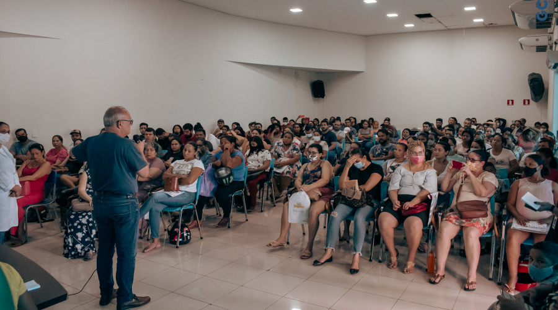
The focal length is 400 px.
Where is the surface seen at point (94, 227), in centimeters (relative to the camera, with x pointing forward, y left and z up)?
(454, 210, -83)

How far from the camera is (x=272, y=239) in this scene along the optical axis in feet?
16.3

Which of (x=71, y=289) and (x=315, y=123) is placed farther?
(x=315, y=123)

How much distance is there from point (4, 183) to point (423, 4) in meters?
10.2

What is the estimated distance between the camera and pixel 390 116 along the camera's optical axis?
1548cm

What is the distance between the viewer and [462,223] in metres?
3.75

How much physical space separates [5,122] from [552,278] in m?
8.60

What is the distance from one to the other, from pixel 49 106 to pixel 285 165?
5066mm

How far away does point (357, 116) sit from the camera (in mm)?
16188

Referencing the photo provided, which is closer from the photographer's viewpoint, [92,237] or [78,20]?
[92,237]

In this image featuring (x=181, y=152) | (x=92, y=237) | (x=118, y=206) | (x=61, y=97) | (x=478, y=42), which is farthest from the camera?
(x=478, y=42)

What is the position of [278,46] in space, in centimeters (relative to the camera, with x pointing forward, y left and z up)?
(1312, 1, 356)

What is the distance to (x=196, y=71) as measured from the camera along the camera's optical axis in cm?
1084

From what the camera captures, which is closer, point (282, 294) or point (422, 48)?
point (282, 294)

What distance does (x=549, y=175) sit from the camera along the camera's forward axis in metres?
4.14

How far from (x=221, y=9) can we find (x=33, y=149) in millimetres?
7236

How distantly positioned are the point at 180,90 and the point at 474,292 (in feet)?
28.6

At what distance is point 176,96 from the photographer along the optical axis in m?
10.4

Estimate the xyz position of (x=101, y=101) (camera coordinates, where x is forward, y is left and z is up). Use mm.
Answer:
(8766, 3899, 1164)

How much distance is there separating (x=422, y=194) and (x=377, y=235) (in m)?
0.94

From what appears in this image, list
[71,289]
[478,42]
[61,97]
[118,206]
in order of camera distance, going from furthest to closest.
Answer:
1. [478,42]
2. [61,97]
3. [71,289]
4. [118,206]

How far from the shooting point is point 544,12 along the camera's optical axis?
5.55 m

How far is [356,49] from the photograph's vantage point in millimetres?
15477
